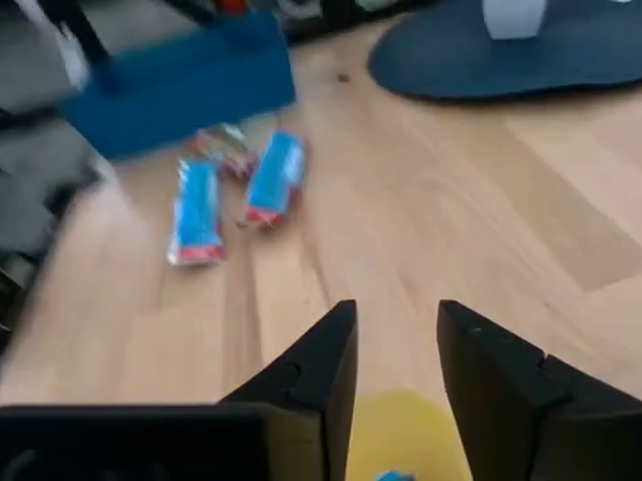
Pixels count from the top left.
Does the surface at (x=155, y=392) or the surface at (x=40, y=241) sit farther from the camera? The surface at (x=40, y=241)
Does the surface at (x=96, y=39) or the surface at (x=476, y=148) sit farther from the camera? The surface at (x=96, y=39)
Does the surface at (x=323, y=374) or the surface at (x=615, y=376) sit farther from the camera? The surface at (x=615, y=376)
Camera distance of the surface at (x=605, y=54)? 0.416 m
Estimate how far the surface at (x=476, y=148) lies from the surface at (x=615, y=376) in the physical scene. 0.218 m
